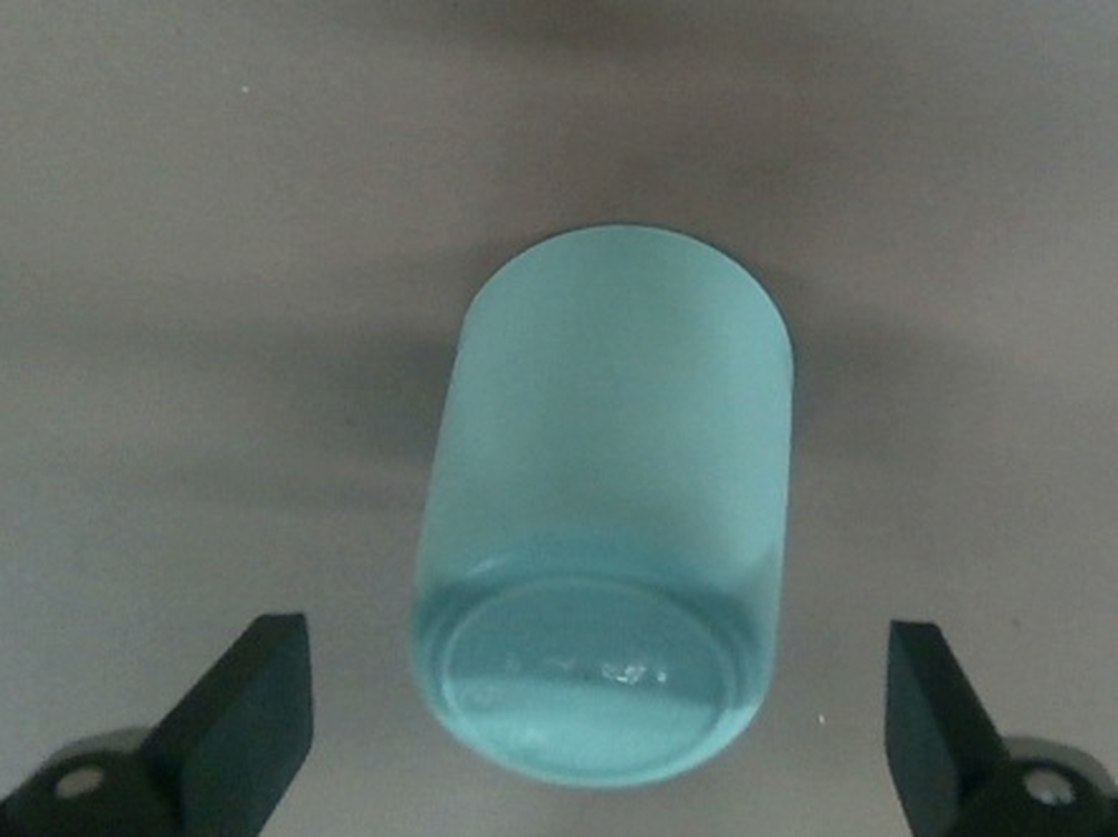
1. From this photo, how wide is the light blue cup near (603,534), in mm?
58 mm
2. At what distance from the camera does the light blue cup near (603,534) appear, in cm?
13.5 cm
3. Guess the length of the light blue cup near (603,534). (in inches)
4.0 in
